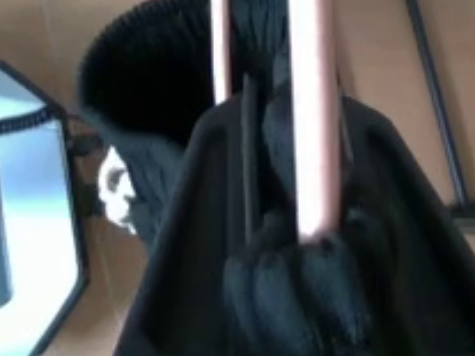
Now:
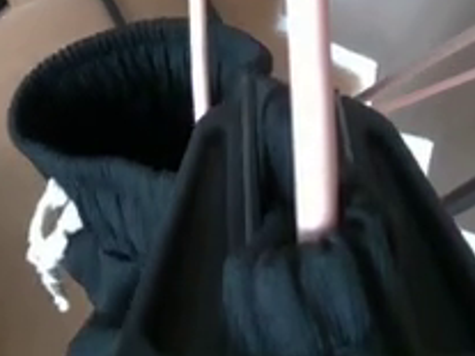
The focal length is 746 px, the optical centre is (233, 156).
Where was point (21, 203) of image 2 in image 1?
hidden
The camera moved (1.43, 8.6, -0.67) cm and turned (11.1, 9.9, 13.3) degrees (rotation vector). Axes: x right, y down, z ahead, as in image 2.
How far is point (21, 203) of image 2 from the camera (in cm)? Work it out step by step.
Same point in image 1: hidden, so can't triangulate
Depth by eye: about 120.4 cm
